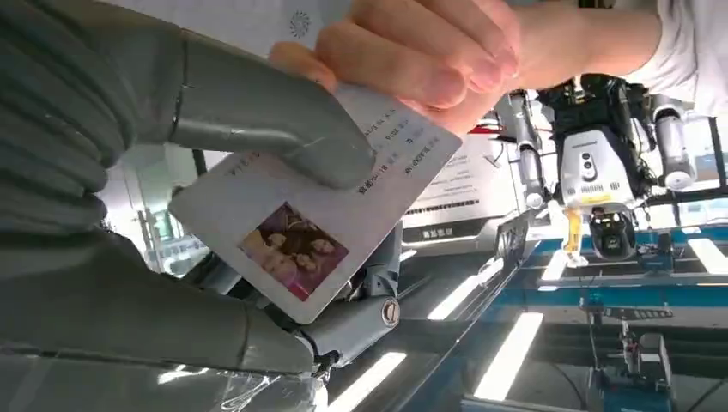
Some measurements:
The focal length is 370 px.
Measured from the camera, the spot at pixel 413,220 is 913.2 centimeters away.
